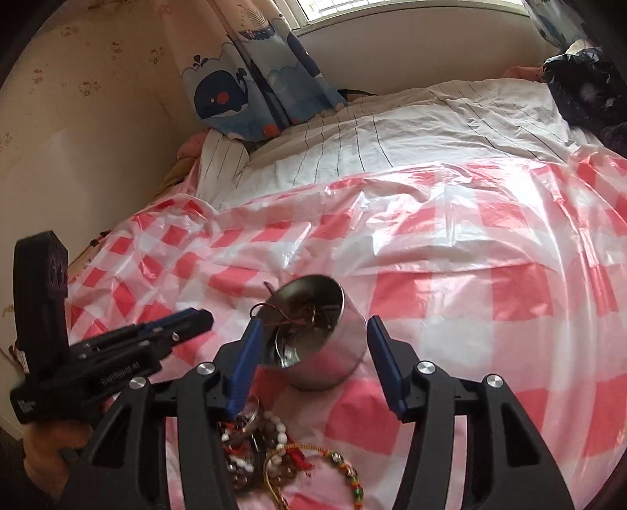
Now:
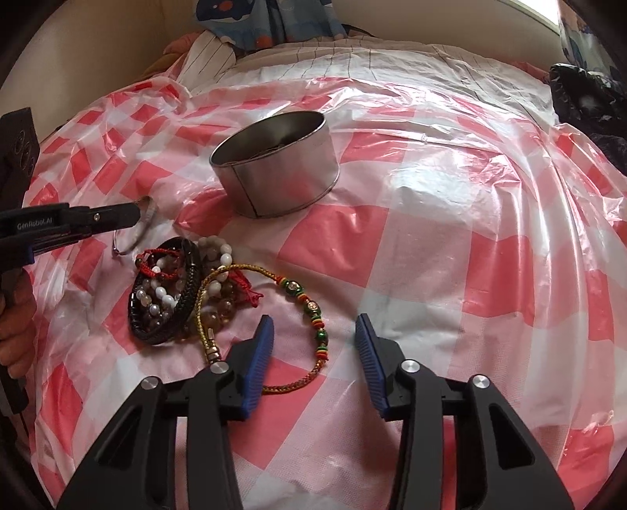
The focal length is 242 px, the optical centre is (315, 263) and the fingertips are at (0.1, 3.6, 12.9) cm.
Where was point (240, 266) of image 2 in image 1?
[293, 445]
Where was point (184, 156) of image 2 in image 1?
[223, 308]
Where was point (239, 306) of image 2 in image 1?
[297, 471]
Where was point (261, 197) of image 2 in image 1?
[301, 382]
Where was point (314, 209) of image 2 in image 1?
[348, 387]
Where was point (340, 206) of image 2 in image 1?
[371, 381]
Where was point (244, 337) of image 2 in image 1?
[304, 492]
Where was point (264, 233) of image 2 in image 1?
[310, 410]
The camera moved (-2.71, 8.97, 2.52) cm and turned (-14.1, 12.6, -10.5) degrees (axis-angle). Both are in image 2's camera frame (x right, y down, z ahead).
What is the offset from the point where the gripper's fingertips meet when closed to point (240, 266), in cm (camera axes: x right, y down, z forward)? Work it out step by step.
Same point in image 1: (293, 445)
Lens distortion: too large to triangulate
Depth ≈ 14.3 cm
Right of the camera ≈ -4.6 cm
Down from the camera ≈ 0.2 cm
Offset = (right, down, depth) − fingertips = (-4.6, 0.2, 14.3) − (0.1, 3.6, 12.9) = (-4.7, -3.4, 1.4) cm
Between the fingers? no
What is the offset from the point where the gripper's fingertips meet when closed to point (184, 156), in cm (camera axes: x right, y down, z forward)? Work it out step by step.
Same point in image 1: (223, 308)
Lens distortion: too large to triangulate
Depth ≈ 23.4 cm
Right of the camera ≈ -15.3 cm
Down from the camera ≈ -12.6 cm
Offset = (right, down, depth) − fingertips = (-15.3, -12.6, 23.4) − (0.1, 3.6, 12.9) = (-15.4, -16.2, 10.5) cm
Between the fingers? no
